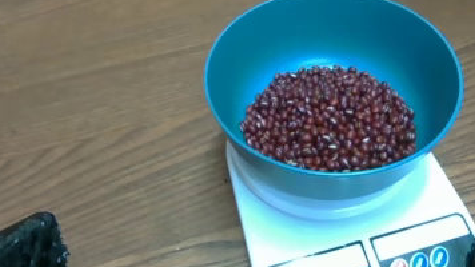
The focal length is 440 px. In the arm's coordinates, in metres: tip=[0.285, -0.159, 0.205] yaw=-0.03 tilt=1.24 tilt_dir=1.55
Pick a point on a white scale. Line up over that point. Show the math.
White scale: at (359, 258)
Spot straight below the gripper: below the picture
Offset right in the picture ≈ 0.051 m
Offset up in the picture ≈ 0.077 m
Picture right, in the arm's axes = (cos(yaw), sin(yaw)) = (cos(-0.03), sin(-0.03)) = (1.000, -0.030)
Picture up, in the arm's axes = (-sin(yaw), cos(yaw)) = (0.030, 1.000)
Move = offset right * picture right + offset up * picture up = 0.051 * (1.000, -0.030) + 0.077 * (0.030, 1.000) = (0.053, 0.075) m
Target = tip + move = (0.285, -0.159) + (0.053, 0.075) = (0.338, -0.084) m
Distance to move = sqrt(0.053^2 + 0.075^2) = 0.092 m
Lined up to begin with (within 0.02 m)? 0.092 >= 0.02, so no
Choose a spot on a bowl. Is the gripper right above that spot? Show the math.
Bowl: at (323, 26)
Spot straight below the gripper: below the picture
Offset right in the picture ≈ 0.036 m
Offset up in the picture ≈ 0.244 m
Picture right, in the arm's axes = (cos(yaw), sin(yaw)) = (cos(-0.03), sin(-0.03)) = (1.000, -0.030)
Picture up, in the arm's axes = (-sin(yaw), cos(yaw)) = (0.030, 1.000)
Move = offset right * picture right + offset up * picture up = 0.036 * (1.000, -0.030) + 0.244 * (0.030, 1.000) = (0.043, 0.243) m
Target = tip + move = (0.285, -0.159) + (0.043, 0.243) = (0.328, 0.084) m
Distance to move = sqrt(0.043^2 + 0.243^2) = 0.247 m
Lined up (within 0.02 m)? 0.247 >= 0.02, so no
